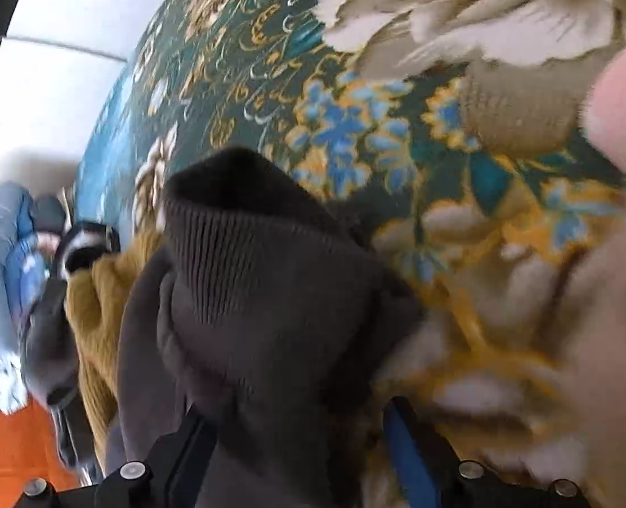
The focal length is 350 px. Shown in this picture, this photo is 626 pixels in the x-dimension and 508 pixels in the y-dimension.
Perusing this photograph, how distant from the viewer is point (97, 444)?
0.263 m

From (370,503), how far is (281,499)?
4.3 centimetres

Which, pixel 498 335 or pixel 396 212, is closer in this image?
pixel 498 335

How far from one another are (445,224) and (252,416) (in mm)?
98

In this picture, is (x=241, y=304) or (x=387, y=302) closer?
(x=241, y=304)

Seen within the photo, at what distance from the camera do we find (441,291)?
0.122m

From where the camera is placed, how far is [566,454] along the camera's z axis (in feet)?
0.245

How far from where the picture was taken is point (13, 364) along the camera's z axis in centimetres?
66.3

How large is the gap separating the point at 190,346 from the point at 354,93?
14.6 cm

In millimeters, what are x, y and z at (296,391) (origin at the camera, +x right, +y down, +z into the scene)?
(-5, 44, 106)

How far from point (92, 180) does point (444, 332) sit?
3.279 ft

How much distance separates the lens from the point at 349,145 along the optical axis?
167 mm

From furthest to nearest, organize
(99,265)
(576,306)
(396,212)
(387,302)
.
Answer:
(99,265)
(396,212)
(387,302)
(576,306)

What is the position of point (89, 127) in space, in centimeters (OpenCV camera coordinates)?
(-85.5, -54.1, 109.6)

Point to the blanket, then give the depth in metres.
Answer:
(356,125), 0.165 metres

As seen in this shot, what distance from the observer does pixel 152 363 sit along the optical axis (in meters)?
0.128

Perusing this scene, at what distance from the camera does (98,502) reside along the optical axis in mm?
51

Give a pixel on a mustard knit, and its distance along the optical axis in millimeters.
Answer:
(97, 311), 276 millimeters

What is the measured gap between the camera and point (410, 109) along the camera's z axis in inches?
5.65
